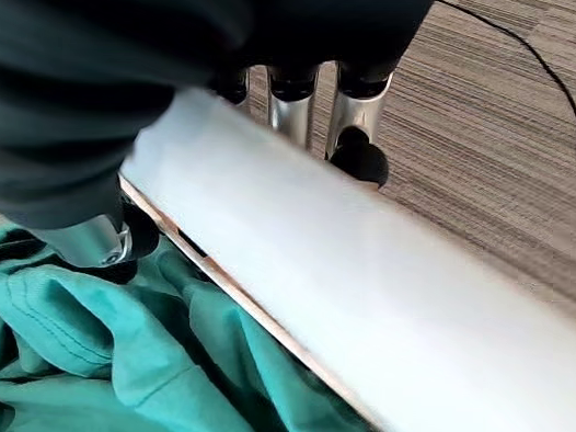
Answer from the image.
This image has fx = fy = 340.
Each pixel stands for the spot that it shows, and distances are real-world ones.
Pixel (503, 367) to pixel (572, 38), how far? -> 93.4cm
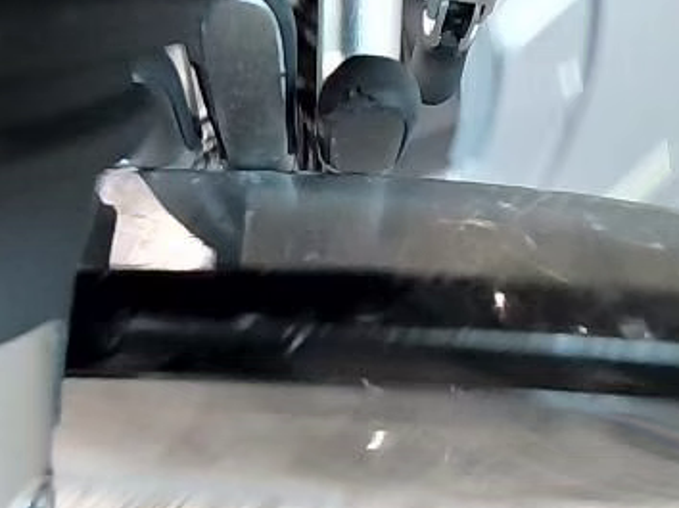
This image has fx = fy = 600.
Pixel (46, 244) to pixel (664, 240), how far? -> 7.7cm
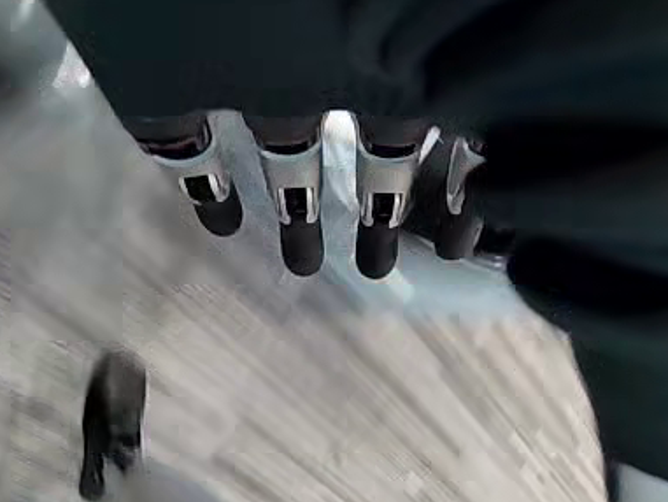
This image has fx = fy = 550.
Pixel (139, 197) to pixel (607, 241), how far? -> 68.5cm
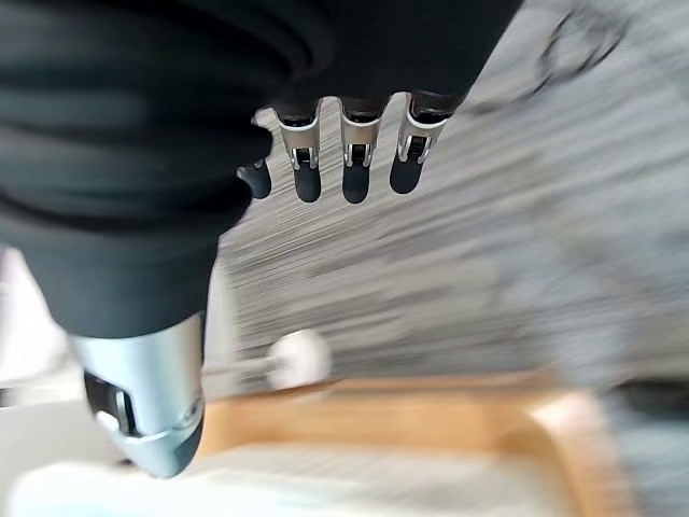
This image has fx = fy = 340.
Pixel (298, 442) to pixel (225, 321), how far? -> 67.9cm
